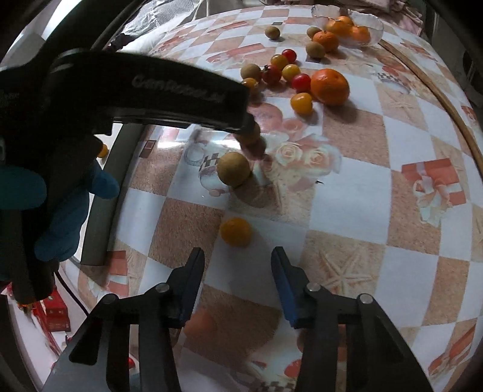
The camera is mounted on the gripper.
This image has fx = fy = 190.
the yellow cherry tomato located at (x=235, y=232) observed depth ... 12.7 cm.
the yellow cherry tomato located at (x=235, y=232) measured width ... 2.4 cm.
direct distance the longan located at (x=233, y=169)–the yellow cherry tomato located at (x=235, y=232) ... 4.6 cm.
